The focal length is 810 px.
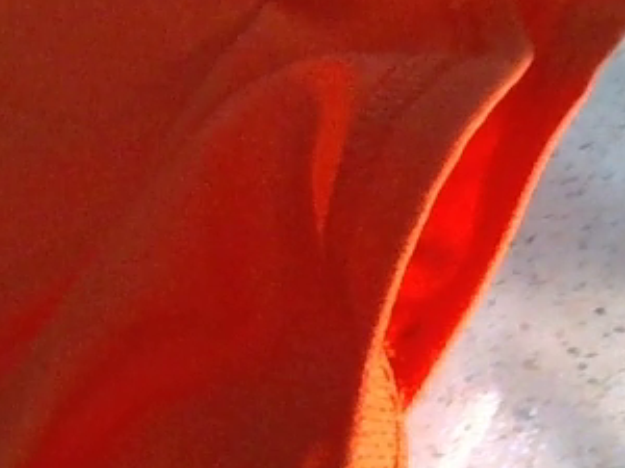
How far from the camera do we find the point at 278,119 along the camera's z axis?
0.631 ft

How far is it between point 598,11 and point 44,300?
17.6 centimetres

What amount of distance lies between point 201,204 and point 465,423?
0.126 m

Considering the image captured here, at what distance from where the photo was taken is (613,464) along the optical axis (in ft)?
0.903

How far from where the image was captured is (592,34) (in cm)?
23.7

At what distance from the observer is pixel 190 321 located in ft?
0.620

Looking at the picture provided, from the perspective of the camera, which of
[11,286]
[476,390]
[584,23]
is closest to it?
[11,286]

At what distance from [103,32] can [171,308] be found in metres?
0.090

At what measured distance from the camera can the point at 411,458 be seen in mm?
257

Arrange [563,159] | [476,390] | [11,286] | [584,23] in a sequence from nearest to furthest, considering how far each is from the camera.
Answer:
[11,286] < [584,23] < [476,390] < [563,159]

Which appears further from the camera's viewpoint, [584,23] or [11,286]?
[584,23]

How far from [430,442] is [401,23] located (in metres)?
0.130

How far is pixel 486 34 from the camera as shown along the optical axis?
0.219 metres

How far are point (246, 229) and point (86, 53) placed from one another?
85mm

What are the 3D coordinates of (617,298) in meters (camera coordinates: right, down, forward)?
(0.108, 0.023, 0.286)

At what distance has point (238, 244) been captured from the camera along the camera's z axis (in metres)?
0.185

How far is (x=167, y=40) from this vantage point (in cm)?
23.3

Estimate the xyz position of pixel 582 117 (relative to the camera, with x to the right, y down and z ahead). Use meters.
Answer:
(0.097, -0.042, 0.294)

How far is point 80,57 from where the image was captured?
0.232 meters

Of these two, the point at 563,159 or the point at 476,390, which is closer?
the point at 476,390

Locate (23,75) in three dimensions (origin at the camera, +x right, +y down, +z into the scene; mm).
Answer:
(-81, -44, 230)

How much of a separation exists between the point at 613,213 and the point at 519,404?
0.078 m
